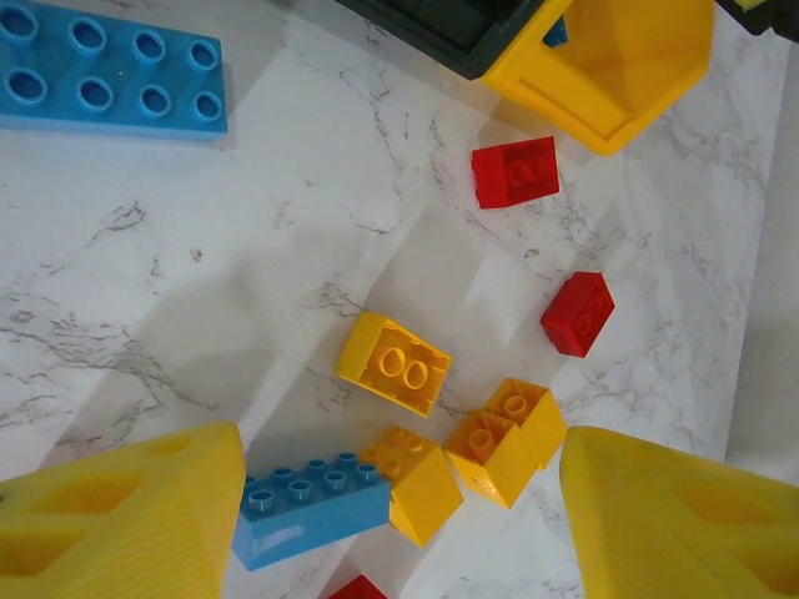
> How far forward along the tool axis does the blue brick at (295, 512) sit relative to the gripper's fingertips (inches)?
Estimated 2.0 in.
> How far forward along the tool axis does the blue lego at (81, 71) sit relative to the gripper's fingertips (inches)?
Estimated 3.3 in.
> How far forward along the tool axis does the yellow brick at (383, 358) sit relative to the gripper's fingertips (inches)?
Estimated 4.3 in.
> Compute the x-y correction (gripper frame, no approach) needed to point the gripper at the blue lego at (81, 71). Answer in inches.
The sideways and vertical offset from the gripper's axis to the blue lego at (81, 71) is 3.7 in to the left and 2.4 in up.
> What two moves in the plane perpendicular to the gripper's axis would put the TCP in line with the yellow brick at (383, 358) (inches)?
Go 0.4 in to the left and 2.4 in down.
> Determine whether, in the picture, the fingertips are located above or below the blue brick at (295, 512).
In the picture, the fingertips are above the blue brick at (295, 512).
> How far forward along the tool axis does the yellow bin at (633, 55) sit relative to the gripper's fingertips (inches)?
Estimated 10.1 in.
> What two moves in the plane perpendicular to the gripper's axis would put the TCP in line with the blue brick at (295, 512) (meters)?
The sideways and vertical offset from the gripper's axis to the blue brick at (295, 512) is 0.041 m to the left and 0.088 m down.
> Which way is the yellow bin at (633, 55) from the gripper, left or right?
right
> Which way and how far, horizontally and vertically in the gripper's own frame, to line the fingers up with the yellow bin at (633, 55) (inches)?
To center the yellow bin at (633, 55) on the tool axis, the gripper moves 5.3 in to the right and 2.2 in up.
